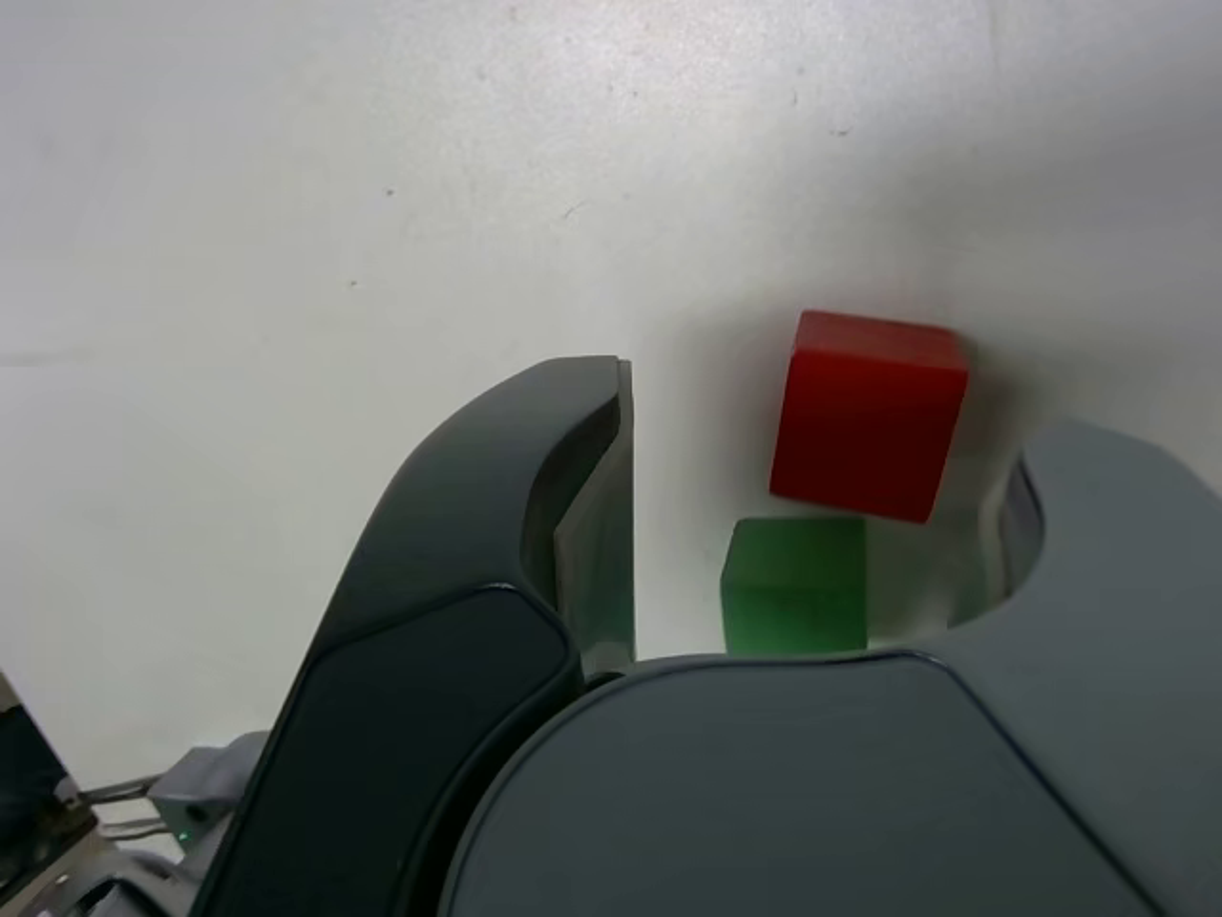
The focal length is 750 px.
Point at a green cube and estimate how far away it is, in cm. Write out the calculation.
Pixel: (795, 572)
Opposite edges: (722, 586), (863, 586)
Apparent size = 863 − 722 = 141 px
Actual size ≈ 3.7 cm
Distance from the camera = focal length × actual size ÷ apparent size = 750 × 3.7 ÷ 141 = 19.7 cm
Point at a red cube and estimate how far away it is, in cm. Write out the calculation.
Pixel: (875, 386)
Opposite edges: (785, 399), (951, 429)
Apparent size = √((951 − 785)² + (429 − 399)²) = 169 px
Actual size ≈ 3.8 cm
Distance from the camera = focal length × actual size ÷ apparent size = 750 × 3.8 ÷ 169 = 16.9 cm
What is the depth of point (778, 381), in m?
0.218
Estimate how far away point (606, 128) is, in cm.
20.3
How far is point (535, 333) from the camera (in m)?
0.233
